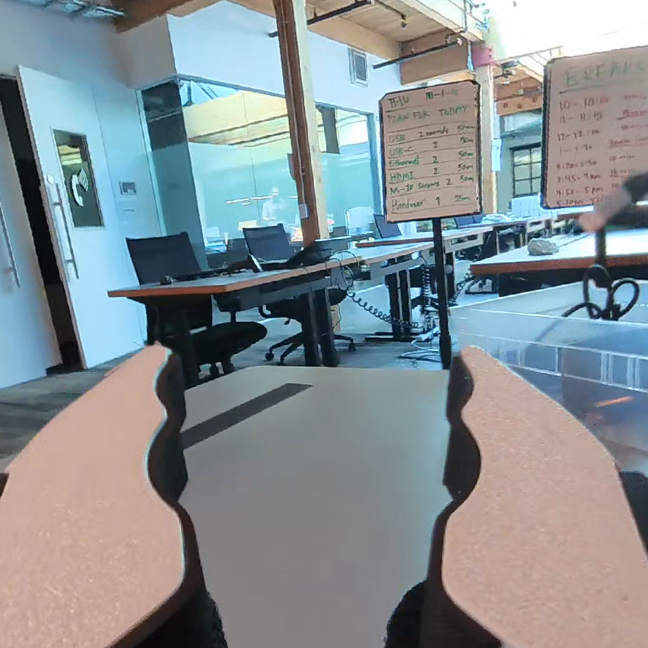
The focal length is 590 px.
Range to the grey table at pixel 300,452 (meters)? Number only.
0.534
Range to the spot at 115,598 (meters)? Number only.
0.067
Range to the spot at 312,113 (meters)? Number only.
5.037
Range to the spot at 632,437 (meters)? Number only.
0.458
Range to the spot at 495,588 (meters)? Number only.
0.068
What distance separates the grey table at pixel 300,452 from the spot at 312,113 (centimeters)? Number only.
483.5
